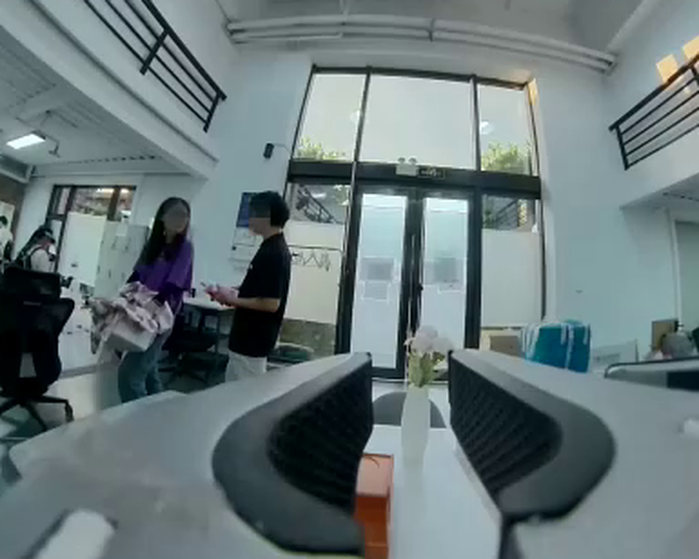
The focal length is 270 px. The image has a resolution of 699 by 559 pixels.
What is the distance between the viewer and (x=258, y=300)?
4.888 feet

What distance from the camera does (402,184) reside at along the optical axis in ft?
10.208

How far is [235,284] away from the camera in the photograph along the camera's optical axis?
3173mm

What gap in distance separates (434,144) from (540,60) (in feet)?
6.980

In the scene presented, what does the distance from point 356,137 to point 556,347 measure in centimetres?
321.0

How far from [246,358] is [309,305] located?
5.818 feet

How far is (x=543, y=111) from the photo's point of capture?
99.77 inches

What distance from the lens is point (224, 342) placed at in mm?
3032

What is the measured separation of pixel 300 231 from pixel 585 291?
11.558 feet

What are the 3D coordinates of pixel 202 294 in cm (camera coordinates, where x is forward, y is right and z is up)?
(321.9, -174.1, -23.0)

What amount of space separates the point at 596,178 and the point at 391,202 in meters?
2.717

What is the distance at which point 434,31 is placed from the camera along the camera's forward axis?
2503 mm

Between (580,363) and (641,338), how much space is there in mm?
1884

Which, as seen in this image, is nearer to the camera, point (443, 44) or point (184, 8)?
point (184, 8)

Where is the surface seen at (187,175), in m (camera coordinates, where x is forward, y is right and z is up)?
(3.306, -2.197, 1.272)

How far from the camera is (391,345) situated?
10.487ft

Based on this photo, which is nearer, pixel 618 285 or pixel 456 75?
pixel 618 285

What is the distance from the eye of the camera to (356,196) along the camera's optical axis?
10.618 ft

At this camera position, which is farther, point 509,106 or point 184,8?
point 509,106

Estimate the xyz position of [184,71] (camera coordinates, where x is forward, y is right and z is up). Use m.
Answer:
(2.463, -2.068, 2.262)

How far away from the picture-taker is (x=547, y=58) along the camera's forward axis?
93.33 inches
